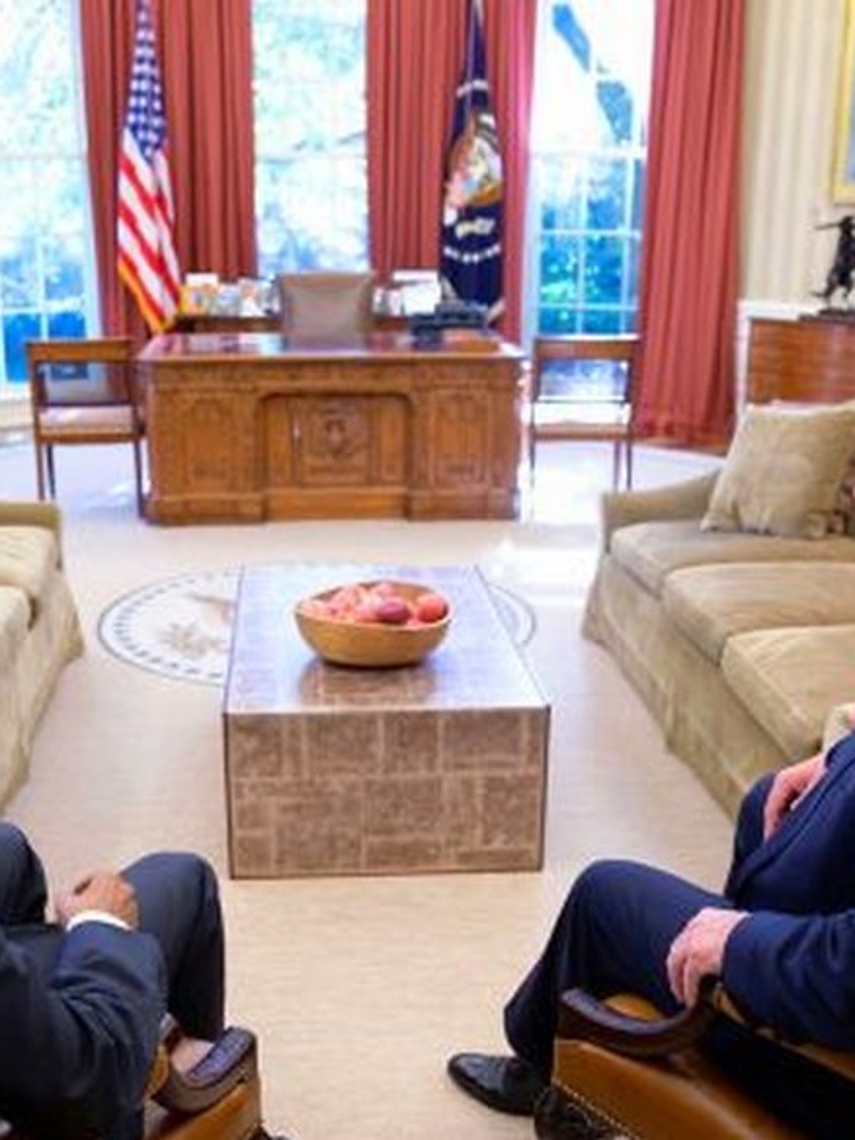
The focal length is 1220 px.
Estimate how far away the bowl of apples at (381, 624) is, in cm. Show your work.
Edges: (294, 620), (450, 620)
Physical size ≈ 36.8 cm
Size in pixels = 450 - 294 = 156 px
Depth = focal length × physical size / size in pixels = 1220 × 36.8 / 156 = 287.8 cm
